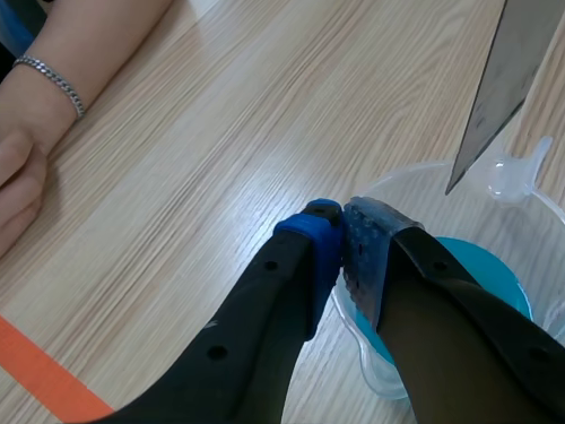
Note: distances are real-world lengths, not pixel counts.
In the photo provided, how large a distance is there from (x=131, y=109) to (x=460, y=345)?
14.61 inches

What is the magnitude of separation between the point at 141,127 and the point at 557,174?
311 millimetres

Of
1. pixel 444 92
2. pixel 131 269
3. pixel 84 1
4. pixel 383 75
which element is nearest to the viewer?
pixel 131 269

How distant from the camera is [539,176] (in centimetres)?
26.8

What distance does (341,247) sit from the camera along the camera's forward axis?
127 millimetres

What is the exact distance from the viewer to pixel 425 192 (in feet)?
0.649

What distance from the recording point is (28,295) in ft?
0.994

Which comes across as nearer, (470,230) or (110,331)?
(470,230)

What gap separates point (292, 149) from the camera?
1.065 ft

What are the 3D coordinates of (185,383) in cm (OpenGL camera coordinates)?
(-1.3, -2.4, -6.3)

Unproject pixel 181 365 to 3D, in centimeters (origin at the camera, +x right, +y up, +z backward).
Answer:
(-1.5, -2.3, -6.7)

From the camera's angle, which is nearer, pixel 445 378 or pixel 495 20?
pixel 445 378

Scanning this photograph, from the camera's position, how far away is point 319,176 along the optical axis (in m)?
0.305

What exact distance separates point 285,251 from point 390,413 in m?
0.155

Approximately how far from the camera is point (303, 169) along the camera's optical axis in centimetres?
31.2

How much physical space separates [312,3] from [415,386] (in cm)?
40.7

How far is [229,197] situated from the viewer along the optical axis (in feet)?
1.025

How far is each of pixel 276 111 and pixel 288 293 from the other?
0.280 meters

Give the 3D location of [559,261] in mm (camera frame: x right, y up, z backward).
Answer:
(105, -19, -162)

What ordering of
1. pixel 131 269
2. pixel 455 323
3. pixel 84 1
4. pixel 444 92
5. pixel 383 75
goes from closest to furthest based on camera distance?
pixel 455 323
pixel 131 269
pixel 444 92
pixel 383 75
pixel 84 1

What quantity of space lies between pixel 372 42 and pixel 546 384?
0.359 m

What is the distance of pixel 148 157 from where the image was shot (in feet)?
1.155

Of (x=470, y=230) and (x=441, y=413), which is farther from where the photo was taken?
(x=470, y=230)
